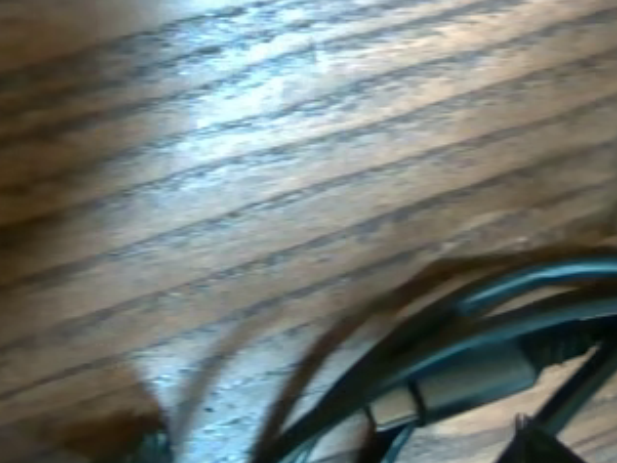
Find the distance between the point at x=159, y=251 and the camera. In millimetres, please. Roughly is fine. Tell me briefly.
89 mm or so.
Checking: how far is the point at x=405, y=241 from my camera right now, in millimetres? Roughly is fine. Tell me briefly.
It's 103 mm away.
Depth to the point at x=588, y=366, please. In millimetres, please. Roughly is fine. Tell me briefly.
Depth: 118 mm.
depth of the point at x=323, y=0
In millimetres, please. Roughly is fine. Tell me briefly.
87 mm from the camera.
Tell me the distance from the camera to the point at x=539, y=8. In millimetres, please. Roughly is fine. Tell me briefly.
Looks like 99 mm.
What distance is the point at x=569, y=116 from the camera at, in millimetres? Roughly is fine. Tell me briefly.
Somewhere near 107 mm.
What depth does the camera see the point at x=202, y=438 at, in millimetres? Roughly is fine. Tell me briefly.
Depth: 100 mm.
